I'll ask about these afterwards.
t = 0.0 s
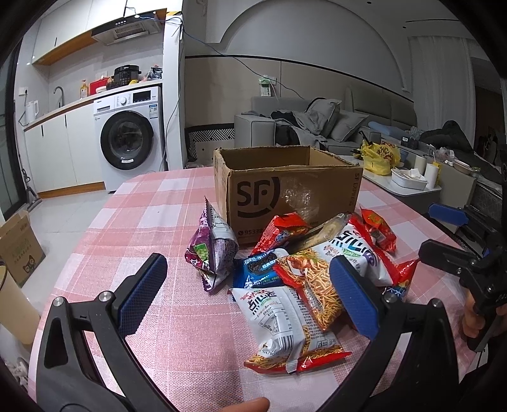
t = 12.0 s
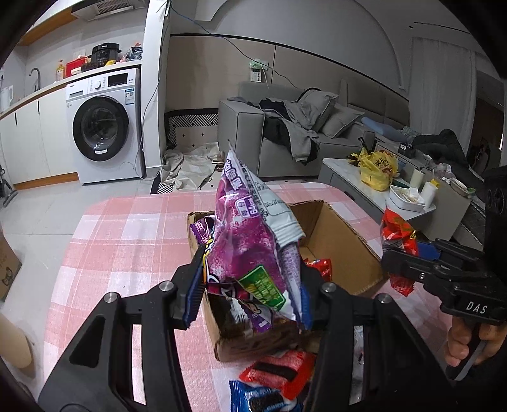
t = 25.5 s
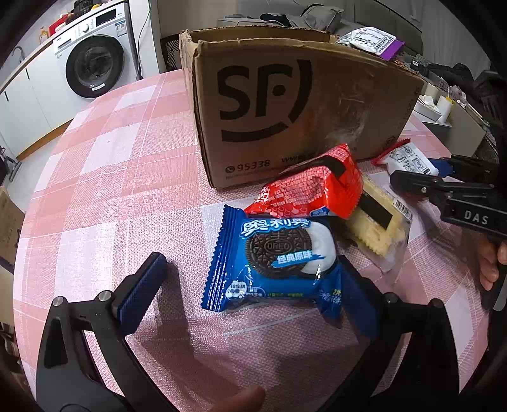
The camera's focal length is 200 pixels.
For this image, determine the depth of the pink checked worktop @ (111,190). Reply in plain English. It's roughly 18.8 cm from the lens.
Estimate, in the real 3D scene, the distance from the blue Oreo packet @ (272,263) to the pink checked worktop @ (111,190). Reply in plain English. ~20.0 cm
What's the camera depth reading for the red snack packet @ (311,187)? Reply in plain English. Approximately 11.4 cm.
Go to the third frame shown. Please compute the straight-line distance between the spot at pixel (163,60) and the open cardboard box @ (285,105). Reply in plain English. I'd say 251.7 cm.
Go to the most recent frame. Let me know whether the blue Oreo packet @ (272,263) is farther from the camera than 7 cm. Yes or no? Yes.
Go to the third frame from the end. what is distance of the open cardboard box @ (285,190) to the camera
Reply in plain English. 30.3 cm.
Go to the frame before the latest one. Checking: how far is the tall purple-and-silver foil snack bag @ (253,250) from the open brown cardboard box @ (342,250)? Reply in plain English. About 28.1 cm apart.
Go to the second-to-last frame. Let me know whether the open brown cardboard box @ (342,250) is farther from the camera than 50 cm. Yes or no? No.
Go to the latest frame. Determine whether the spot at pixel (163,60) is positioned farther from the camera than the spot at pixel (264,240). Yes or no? Yes.
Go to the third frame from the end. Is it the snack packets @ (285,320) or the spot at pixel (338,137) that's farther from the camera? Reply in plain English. The spot at pixel (338,137) is further.
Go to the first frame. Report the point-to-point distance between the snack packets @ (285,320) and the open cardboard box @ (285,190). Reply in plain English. Close to 20.4 cm.
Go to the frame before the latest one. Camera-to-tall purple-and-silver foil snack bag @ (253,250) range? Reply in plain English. Close to 8.9 cm.
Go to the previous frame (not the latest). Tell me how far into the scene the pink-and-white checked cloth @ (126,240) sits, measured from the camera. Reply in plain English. Its depth is about 37.4 cm.
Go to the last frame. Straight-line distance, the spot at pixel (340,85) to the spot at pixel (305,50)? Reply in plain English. About 4.1 cm, straight-line.
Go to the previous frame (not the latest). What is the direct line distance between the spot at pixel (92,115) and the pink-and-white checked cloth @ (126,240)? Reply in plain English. It's about 180.6 cm.
